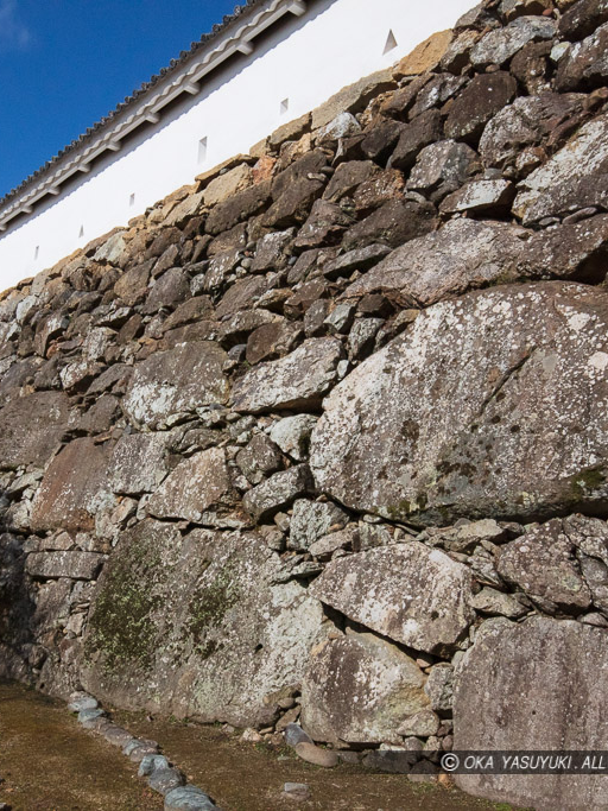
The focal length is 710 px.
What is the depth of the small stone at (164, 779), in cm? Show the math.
Edge pixels: (147, 781), (185, 781)
Physical size ≈ 17.1 cm
Size in the image = 185 - 147 = 38 px
Depth = focal length × physical size / size in the image = 710 × 17.1 / 38 = 319.5 cm
